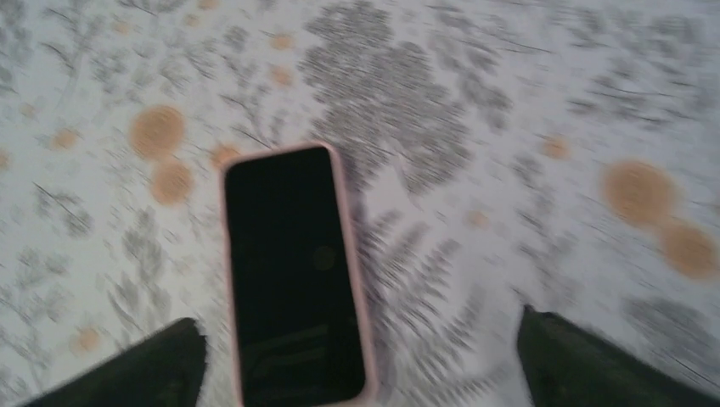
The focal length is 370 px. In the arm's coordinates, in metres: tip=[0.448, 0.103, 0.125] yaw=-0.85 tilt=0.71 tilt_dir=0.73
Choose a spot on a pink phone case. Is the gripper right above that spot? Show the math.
Pink phone case: pixel (366, 332)
Where the gripper would land: (373, 321)
Gap right in the picture ~ -0.005 m
Gap up in the picture ~ -0.005 m
Picture right, in the arm's axes = (cos(yaw), sin(yaw)) = (cos(-0.85), sin(-0.85)) = (0.660, -0.751)
Picture up, in the arm's axes = (-sin(yaw), cos(yaw)) = (0.751, 0.660)
Move = gap right * picture right + gap up * picture up = -0.005 * (0.660, -0.751) + (-0.005) * (0.751, 0.660) = (-0.007, 0.000) m
Goal = tip + move = (0.448, 0.103) + (-0.007, 0.000) = (0.441, 0.103) m
Distance to move = sqrt((-0.007)**2 + 0.000**2) = 0.007 m
Lined up (within 0.02 m)? 0.007 < 0.02, so yes
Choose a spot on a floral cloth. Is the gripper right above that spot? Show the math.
Floral cloth: pixel (516, 114)
Where the gripper would land: (373, 321)
Gap right in the picture ~ 0.091 m
Gap up in the picture ~ 0.125 m
Picture right, in the arm's axes = (cos(yaw), sin(yaw)) = (cos(-0.85), sin(-0.85)) = (0.660, -0.751)
Picture up, in the arm's axes = (-sin(yaw), cos(yaw)) = (0.751, 0.660)
Move = gap right * picture right + gap up * picture up = 0.091 * (0.660, -0.751) + 0.125 * (0.751, 0.660) = (0.154, 0.014) m
Goal = tip + move = (0.448, 0.103) + (0.154, 0.014) = (0.602, 0.117) m
Distance to move = sqrt(0.154**2 + 0.014**2) = 0.155 m
Lined up (within 0.02 m)? 0.155 >= 0.02, so no
